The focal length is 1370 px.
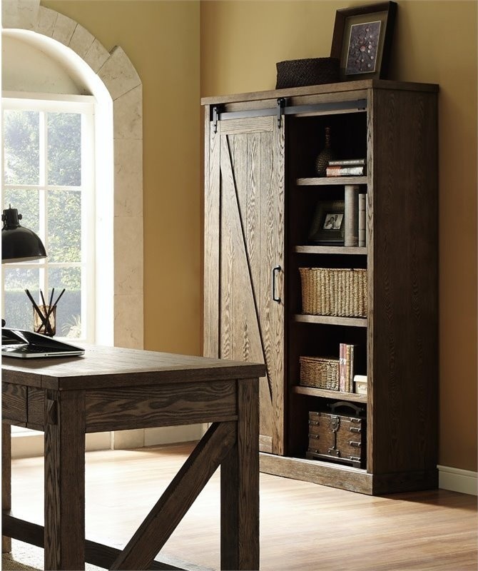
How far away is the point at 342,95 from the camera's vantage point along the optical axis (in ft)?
24.5

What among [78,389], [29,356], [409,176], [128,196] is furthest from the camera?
[128,196]

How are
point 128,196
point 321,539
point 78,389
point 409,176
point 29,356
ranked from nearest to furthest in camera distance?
1. point 78,389
2. point 29,356
3. point 321,539
4. point 409,176
5. point 128,196

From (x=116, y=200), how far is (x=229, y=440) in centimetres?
517

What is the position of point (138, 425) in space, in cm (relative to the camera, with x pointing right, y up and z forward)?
(-29, -40, 397)

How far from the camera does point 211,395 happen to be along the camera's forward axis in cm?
423

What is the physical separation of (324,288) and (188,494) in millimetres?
3664

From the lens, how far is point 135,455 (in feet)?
29.6

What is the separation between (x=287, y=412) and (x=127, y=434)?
1.77m

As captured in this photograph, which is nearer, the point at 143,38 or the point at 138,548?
the point at 138,548

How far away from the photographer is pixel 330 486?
24.8 ft

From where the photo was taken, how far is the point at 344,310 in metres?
7.59

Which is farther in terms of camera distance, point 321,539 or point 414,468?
point 414,468

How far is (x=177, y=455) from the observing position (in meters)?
9.04

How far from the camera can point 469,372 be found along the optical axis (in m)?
7.33

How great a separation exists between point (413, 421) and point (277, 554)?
1.99 m

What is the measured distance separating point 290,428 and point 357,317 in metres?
0.92

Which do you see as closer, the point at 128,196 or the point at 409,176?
the point at 409,176

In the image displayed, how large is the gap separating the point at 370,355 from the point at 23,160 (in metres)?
3.13

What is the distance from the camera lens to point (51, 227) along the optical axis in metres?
9.33

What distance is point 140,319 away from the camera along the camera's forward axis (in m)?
9.44

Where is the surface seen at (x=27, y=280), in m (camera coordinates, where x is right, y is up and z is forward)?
(-1.41, 0.03, 9.16)

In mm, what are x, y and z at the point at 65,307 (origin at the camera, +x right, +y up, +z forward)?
(-1190, -150, 9434)
